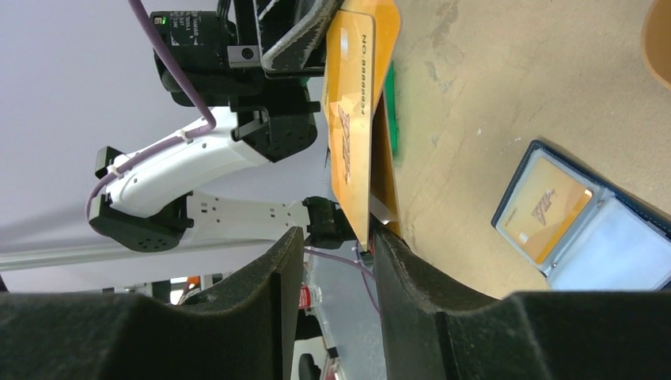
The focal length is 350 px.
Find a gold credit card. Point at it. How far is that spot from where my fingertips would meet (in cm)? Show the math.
Where the fingertips would meet: at (338, 230), depth ~ 15.0 cm
Gold credit card: at (551, 199), depth ~ 29.3 cm
Forward = object depth - fingertip depth = 29.3 - 15.0 = 14.3 cm
Right of the fingertips ~ 18.1 cm
Down from the fingertips ~ -1.2 cm
Total distance = sqrt(forward**2 + right**2 + down**2) = sqrt(14.3**2 + 18.1**2 + (-1.2)**2) = 23.1 cm
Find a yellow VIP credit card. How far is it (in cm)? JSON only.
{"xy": [350, 36], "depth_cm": 11.5}
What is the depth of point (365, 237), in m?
0.133
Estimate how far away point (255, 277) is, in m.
0.087
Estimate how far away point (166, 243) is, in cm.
44.2
